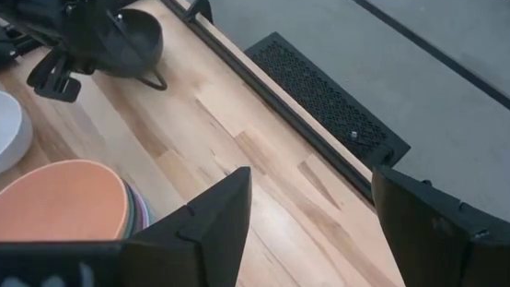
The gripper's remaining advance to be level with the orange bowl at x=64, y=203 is 20.8 centimetres.
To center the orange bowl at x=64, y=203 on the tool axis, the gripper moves 27.7 centimetres left and 16.0 centimetres down.
